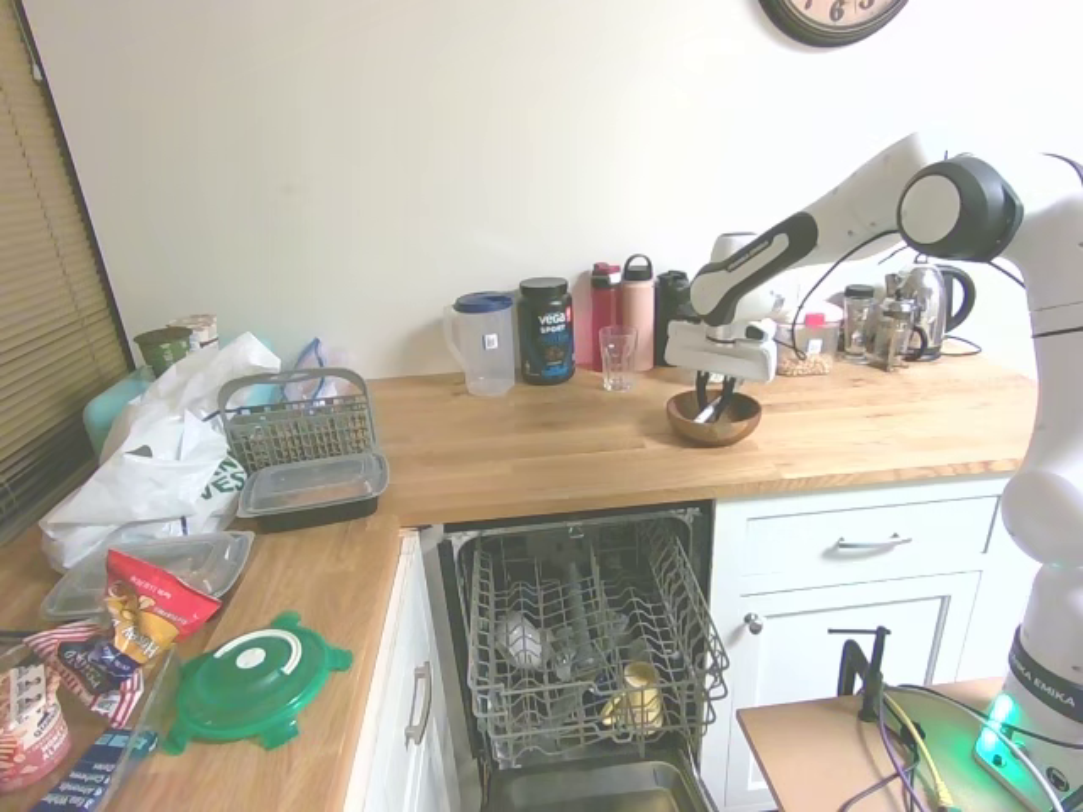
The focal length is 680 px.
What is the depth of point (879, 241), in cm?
86.0
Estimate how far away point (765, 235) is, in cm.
94.5
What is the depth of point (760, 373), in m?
1.195
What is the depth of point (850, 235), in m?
0.869
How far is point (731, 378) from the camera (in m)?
1.229
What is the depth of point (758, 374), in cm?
119.7
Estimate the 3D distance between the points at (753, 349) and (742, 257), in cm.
24.5
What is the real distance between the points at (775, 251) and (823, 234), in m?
0.067
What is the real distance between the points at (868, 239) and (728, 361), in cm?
38.4
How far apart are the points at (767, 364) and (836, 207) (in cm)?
36.0
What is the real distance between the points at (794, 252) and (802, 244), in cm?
1.6
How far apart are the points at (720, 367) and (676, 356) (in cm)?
8.3
